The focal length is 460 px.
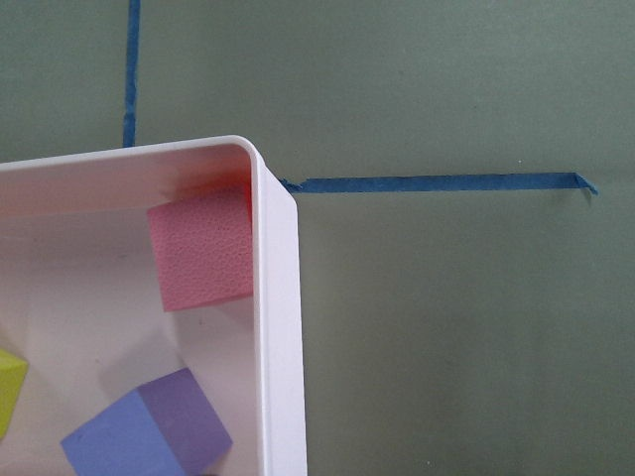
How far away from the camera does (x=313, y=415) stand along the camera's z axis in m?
0.300

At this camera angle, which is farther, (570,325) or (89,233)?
(89,233)

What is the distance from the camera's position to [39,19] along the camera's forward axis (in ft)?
1.230

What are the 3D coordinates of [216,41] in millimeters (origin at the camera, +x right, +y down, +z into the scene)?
(-75, -145, 339)

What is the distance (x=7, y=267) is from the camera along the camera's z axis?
35.8 cm

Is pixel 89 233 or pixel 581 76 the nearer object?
pixel 581 76

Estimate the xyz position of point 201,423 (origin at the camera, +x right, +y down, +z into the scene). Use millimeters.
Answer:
(-74, 119, 291)

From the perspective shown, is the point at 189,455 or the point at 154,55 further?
the point at 154,55

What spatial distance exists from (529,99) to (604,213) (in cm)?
8.4

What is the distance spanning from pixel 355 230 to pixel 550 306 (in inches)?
5.02

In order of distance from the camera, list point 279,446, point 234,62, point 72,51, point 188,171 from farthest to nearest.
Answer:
point 72,51 > point 234,62 > point 188,171 > point 279,446

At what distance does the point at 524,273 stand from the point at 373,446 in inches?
5.68

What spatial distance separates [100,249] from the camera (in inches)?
13.45

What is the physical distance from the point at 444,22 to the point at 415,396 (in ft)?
0.803

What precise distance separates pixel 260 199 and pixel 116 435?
0.164 meters

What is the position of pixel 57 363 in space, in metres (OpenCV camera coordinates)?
(-0.195, 0.095, 0.342)

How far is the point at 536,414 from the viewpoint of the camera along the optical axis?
0.274m

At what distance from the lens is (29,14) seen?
37.8 cm

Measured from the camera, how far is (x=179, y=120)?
340 mm

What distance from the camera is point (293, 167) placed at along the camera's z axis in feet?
1.044

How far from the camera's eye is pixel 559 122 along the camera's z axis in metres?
0.285

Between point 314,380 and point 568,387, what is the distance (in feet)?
0.506

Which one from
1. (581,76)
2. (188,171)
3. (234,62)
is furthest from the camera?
(234,62)
